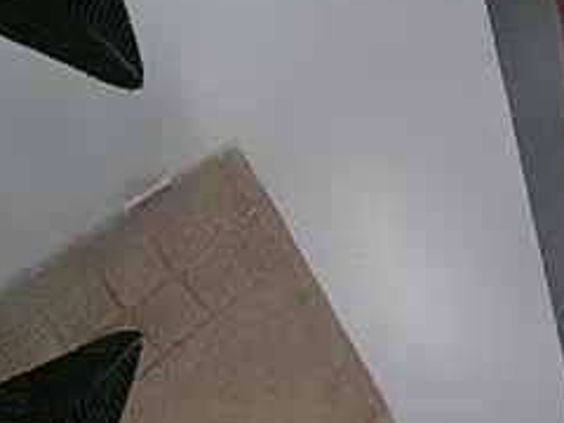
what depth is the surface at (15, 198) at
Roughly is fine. 23 centimeters.
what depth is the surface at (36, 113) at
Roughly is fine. 23 centimeters.
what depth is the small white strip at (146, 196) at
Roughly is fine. 26 centimeters.
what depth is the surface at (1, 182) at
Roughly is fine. 22 centimeters.
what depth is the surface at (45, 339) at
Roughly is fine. 24 centimeters.
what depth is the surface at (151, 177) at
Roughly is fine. 26 centimeters.
